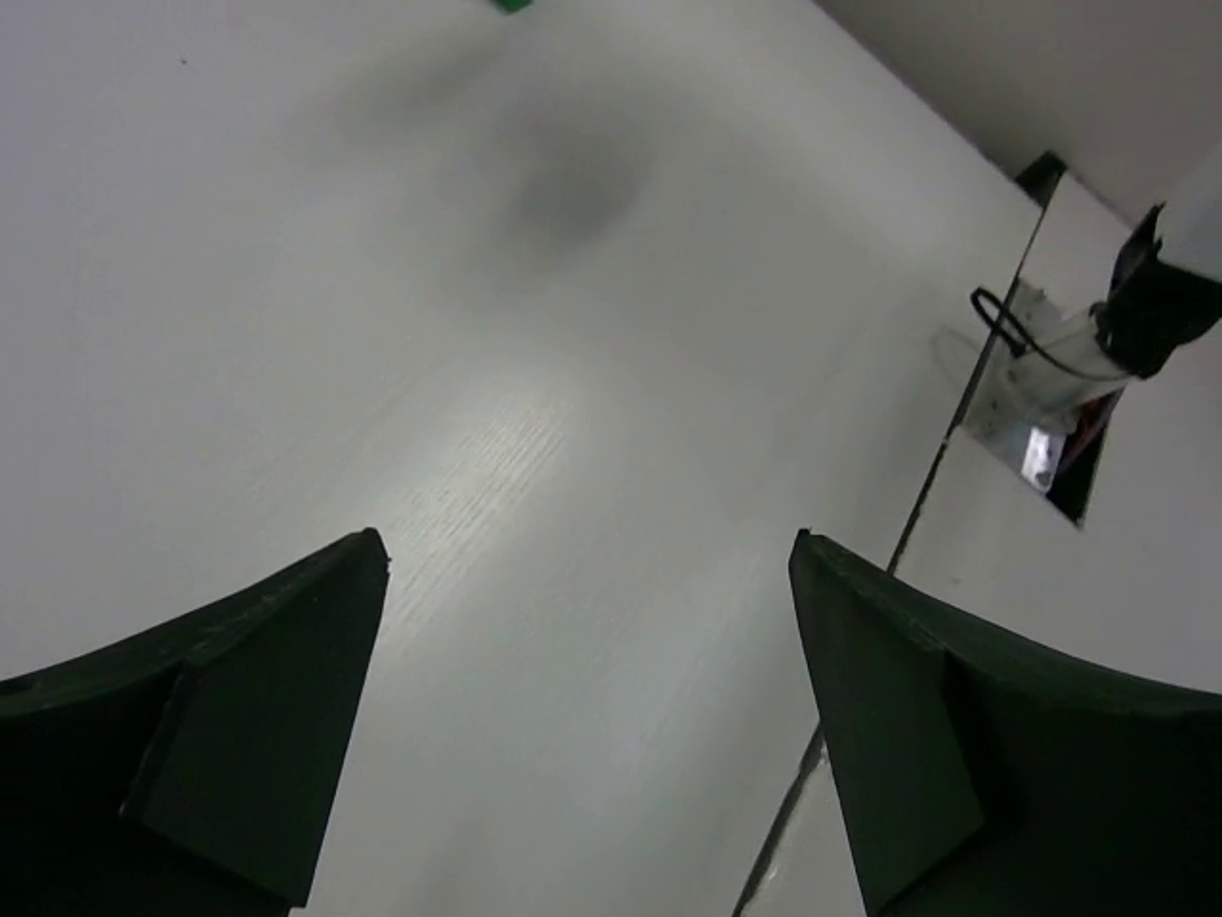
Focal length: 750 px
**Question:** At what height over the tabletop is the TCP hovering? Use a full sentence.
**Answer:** The tool tip's height over the tabletop is 24.4cm.

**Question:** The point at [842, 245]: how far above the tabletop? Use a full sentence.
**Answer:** Relative to the tabletop, the height of the point at [842, 245] is 0.0cm.

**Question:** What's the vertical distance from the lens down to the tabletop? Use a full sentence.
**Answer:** The camera is 38.0cm above the tabletop.

